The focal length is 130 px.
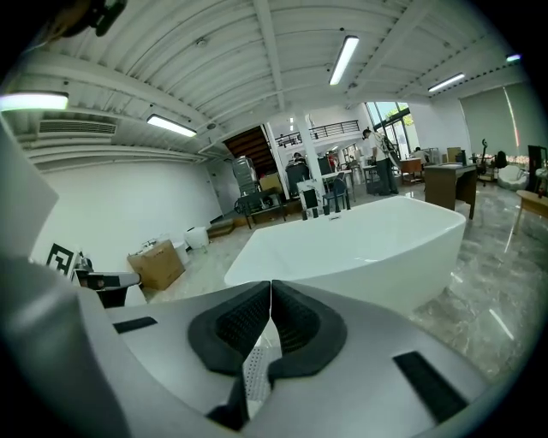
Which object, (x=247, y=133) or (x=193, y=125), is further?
(x=247, y=133)

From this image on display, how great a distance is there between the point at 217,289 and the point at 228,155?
488.8 cm

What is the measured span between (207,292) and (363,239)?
1734mm

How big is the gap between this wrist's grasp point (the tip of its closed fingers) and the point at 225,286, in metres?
1.588

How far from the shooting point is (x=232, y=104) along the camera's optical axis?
2187 mm

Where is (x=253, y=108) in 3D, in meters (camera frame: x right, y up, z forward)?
(-0.449, 2.630, 2.576)

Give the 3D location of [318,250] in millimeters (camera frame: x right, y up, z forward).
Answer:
(401, -292, 1056)

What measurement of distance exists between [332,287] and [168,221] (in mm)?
3455

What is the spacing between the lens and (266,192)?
118.90 inches

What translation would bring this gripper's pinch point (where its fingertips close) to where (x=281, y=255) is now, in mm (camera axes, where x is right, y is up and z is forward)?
(95, -301, 1033)

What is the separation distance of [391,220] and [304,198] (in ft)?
7.014

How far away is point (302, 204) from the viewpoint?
9.557 ft

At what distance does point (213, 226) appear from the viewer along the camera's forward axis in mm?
3860

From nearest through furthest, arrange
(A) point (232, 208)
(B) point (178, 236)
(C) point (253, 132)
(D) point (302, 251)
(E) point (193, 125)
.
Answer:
(D) point (302, 251), (E) point (193, 125), (B) point (178, 236), (C) point (253, 132), (A) point (232, 208)

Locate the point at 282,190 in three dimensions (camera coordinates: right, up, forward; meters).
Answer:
(0.325, 0.744, 3.620)

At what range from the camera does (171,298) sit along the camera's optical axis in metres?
1.276

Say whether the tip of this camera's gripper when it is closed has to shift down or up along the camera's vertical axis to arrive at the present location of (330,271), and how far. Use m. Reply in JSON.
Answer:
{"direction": "down", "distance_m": 0.170}

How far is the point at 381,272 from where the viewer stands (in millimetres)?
424

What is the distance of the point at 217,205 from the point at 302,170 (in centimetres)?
341.8

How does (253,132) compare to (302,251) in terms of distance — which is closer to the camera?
(302,251)

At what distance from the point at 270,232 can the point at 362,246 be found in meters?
0.803

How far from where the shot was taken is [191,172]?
12.234 feet

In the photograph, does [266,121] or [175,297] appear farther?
[266,121]

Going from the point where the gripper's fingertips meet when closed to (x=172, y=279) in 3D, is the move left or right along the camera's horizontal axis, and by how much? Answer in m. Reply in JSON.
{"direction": "left", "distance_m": 1.606}

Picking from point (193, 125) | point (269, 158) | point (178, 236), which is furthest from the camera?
point (269, 158)

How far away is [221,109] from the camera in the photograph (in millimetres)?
2227

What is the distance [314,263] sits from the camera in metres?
1.055
